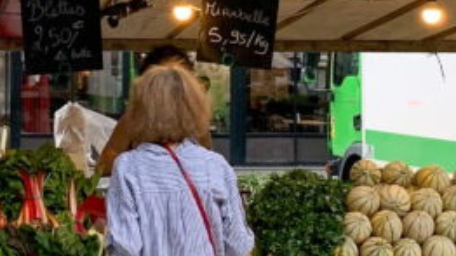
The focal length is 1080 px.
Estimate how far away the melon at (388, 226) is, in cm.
554.7
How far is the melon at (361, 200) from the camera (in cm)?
566.8
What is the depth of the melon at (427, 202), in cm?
569.1
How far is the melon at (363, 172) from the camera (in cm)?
599.6
